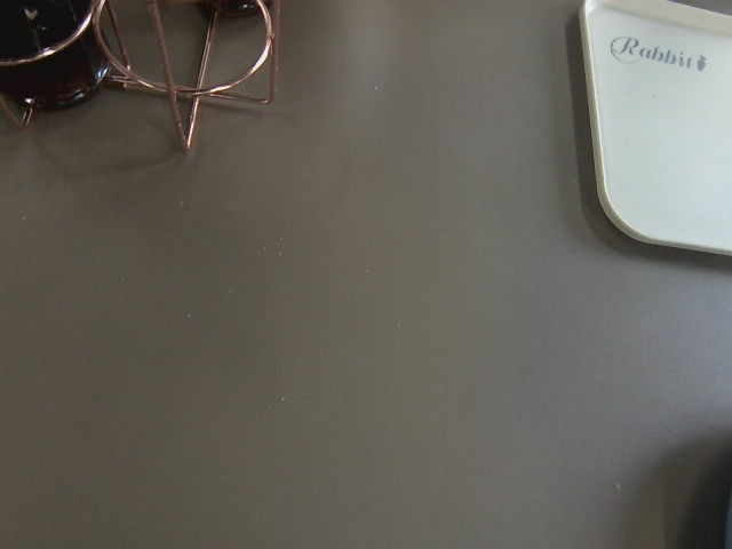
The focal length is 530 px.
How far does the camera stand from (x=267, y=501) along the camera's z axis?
0.859ft

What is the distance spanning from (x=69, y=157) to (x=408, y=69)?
0.222 meters

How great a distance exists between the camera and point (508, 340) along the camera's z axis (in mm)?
316

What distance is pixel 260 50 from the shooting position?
0.349 m

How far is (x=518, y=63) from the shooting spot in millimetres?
391

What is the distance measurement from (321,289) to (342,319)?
21mm

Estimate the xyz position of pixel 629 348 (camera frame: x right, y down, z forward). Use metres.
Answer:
(0.164, 0.044, 0.331)

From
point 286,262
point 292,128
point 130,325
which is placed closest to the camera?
point 130,325

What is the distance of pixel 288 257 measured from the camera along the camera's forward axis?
0.306 meters

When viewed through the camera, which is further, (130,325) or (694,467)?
(694,467)

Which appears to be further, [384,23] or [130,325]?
[384,23]

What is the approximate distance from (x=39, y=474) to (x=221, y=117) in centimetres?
21.6

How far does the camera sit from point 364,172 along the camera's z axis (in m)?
0.334

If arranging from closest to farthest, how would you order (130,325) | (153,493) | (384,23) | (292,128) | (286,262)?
(153,493) < (130,325) < (286,262) < (292,128) < (384,23)

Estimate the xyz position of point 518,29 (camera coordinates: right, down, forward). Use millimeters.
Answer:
(115, -189, 403)

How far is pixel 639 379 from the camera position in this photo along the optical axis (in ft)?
1.066

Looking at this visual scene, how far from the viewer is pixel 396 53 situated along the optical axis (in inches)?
14.63

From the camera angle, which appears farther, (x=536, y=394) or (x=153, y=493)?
(x=536, y=394)

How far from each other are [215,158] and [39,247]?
106 millimetres

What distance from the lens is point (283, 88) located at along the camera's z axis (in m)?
0.343

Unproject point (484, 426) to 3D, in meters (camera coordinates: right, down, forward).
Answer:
(0.065, 0.083, 0.296)

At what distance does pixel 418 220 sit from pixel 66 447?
0.734ft

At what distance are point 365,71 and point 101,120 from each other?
0.555 feet
